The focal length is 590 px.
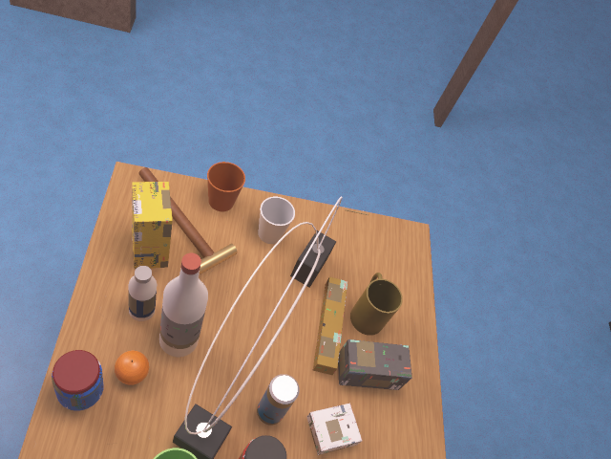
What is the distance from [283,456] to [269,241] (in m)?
0.50

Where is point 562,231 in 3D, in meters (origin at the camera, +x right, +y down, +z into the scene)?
(1.177, 0.011, 2.695)

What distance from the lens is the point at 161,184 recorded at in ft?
3.75

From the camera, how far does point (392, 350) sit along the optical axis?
1177mm

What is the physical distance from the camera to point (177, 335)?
3.471 ft

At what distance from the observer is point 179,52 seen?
274.7 cm

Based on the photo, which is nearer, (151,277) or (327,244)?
(151,277)

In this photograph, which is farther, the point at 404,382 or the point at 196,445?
the point at 404,382

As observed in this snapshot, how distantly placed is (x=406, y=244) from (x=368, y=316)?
287 millimetres

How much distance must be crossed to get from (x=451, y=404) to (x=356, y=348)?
108.2 centimetres

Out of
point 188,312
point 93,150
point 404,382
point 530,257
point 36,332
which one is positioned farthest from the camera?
point 530,257

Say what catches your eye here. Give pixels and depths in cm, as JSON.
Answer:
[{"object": "bottle", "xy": [183, 309], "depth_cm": 98.5}, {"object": "can", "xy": [278, 399], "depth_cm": 100.4}, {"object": "box", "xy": [374, 364], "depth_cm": 115.0}, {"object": "cup", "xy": [275, 214], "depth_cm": 133.8}]

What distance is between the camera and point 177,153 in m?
2.41

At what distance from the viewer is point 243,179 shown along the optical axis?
130.6 centimetres

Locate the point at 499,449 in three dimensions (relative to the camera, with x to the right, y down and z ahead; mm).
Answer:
(670, 759, 2032)

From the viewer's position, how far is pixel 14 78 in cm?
242.5

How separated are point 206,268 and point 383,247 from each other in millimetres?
430

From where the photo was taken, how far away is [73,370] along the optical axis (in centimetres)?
98.6
